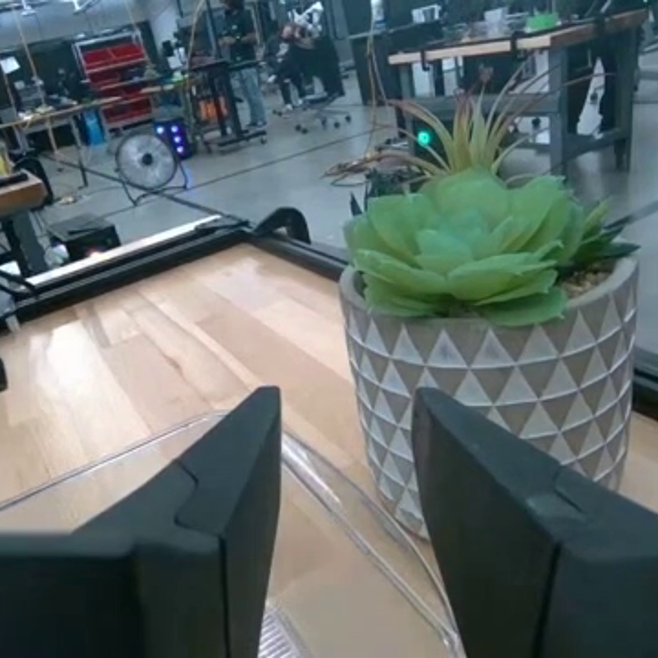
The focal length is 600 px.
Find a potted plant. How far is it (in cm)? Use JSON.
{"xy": [487, 282], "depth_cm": 21.1}
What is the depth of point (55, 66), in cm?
389.2
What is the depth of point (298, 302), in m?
0.599
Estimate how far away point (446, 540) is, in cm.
9.0
